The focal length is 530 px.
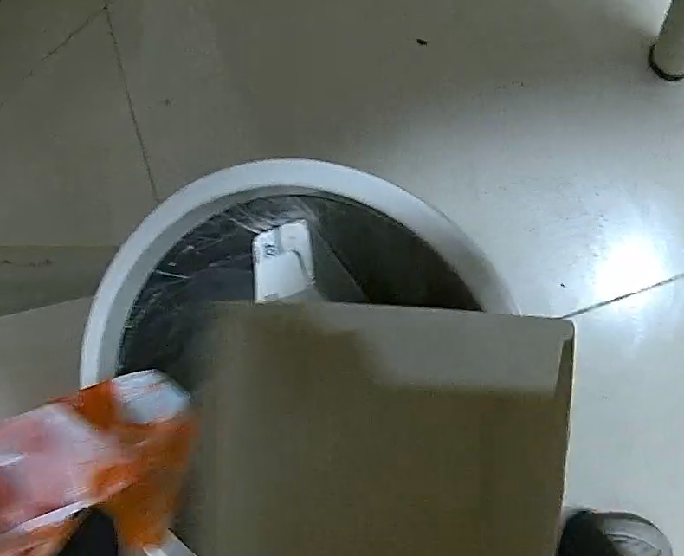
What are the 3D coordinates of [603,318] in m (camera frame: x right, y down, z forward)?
(0.209, 0.027, 0.392)

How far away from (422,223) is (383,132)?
291 millimetres

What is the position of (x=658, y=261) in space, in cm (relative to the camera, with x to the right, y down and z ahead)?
(25.3, -2.1, 37.7)

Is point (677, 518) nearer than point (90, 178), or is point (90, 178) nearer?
point (677, 518)

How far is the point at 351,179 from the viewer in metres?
0.19

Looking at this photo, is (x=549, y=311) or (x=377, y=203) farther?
(x=549, y=311)

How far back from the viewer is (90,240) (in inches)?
22.87

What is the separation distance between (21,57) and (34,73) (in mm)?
56

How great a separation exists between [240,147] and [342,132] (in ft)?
0.34

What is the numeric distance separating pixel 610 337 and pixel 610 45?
249 millimetres

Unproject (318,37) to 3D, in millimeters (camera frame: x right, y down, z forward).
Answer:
(-22, -232, 478)

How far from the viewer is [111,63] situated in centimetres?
57.1

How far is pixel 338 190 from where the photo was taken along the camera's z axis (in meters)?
0.20

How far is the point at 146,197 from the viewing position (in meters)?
0.55

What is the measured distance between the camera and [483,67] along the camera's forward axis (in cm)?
42.6

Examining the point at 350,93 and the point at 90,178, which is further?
the point at 90,178

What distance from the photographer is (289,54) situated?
0.49 m

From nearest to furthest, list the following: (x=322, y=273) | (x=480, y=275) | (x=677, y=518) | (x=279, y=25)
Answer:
(x=480, y=275)
(x=322, y=273)
(x=677, y=518)
(x=279, y=25)

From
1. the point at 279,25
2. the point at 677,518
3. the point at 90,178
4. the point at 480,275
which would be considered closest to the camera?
the point at 480,275

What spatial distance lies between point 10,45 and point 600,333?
0.86 meters

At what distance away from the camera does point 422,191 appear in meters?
0.44

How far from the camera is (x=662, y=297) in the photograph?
14.75 inches

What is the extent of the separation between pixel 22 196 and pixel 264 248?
0.54 meters
